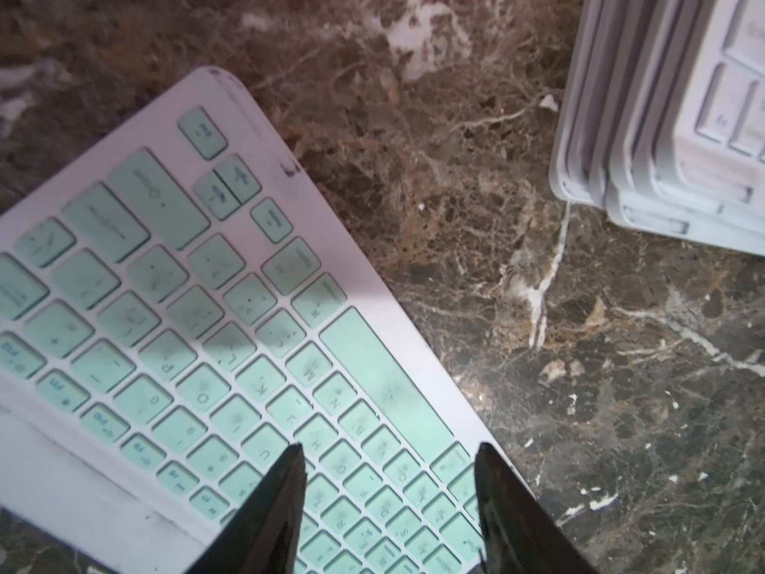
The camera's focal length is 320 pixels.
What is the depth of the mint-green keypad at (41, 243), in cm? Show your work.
Physical size ~ 1.6 cm
Opposite edges: (24, 258), (63, 226)
Size in the image = sqrt((63 - 24)**2 + (258 - 226)**2) = 50 px
Distance = focal length * physical size / size in the image = 320 * 1.6 / 50 = 10.2 cm
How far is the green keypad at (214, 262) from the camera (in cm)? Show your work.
Physical size ~ 1.6 cm
Opposite edges: (198, 276), (232, 248)
Size in the image = sqrt((232 - 198)**2 + (276 - 248)**2) = 44 px
Distance = focal length * physical size / size in the image = 320 * 1.6 / 44 = 11.6 cm
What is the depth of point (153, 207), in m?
0.11
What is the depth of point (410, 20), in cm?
11.8
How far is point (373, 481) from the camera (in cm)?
15.5
